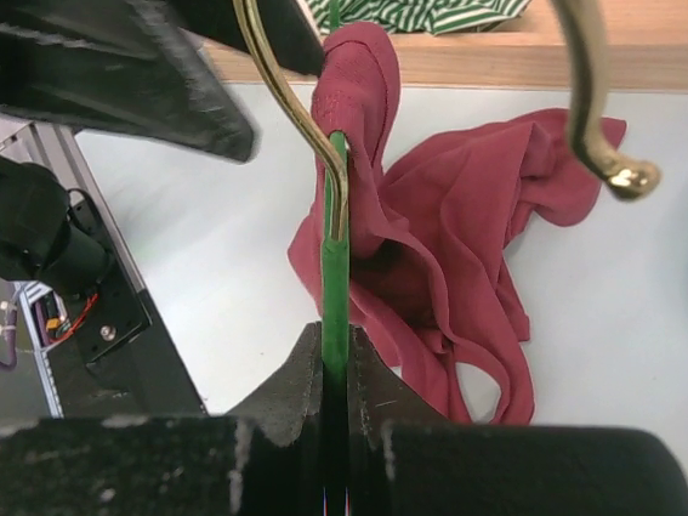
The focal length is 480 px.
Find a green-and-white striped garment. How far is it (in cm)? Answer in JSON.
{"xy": [436, 11], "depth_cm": 44.0}
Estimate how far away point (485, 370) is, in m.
0.35
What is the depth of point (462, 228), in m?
0.36
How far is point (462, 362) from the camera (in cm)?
34.8
